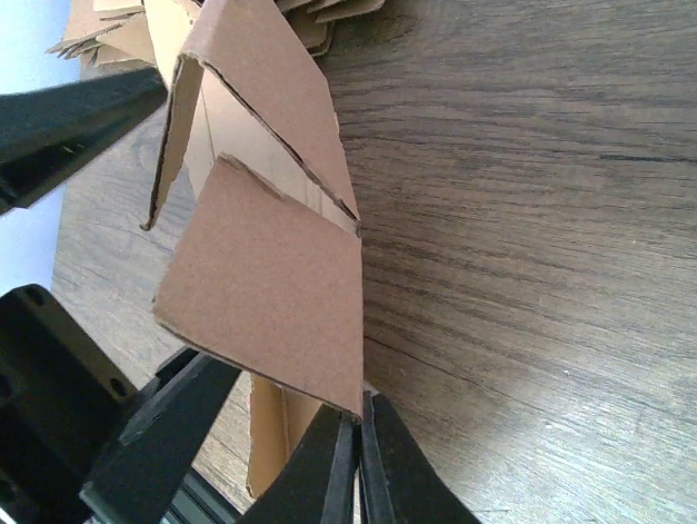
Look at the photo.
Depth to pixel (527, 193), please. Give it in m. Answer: 0.219
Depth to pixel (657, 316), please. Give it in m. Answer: 0.182
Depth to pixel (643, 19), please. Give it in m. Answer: 0.190
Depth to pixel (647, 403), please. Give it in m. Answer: 0.183
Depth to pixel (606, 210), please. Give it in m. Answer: 0.196
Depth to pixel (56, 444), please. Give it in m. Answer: 0.118
